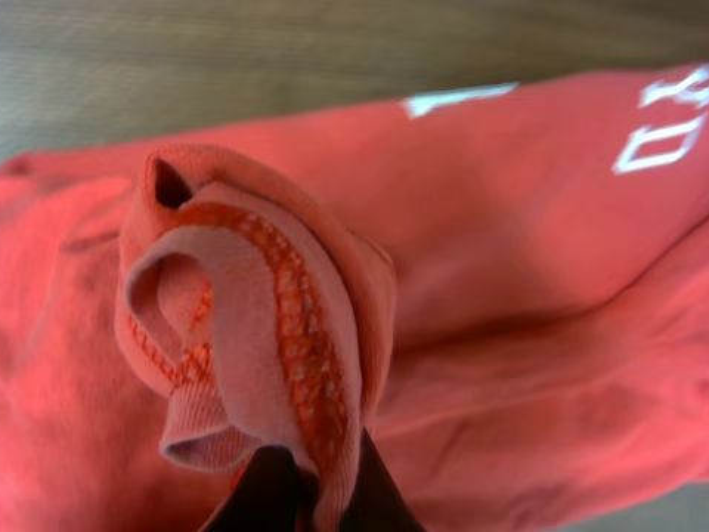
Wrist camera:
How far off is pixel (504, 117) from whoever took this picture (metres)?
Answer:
0.200
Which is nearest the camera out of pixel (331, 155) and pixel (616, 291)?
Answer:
pixel (331, 155)
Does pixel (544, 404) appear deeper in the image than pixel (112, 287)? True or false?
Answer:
true
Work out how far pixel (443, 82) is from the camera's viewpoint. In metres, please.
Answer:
0.202
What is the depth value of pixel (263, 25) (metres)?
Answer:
0.172
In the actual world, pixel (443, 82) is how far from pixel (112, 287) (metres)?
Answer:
0.152
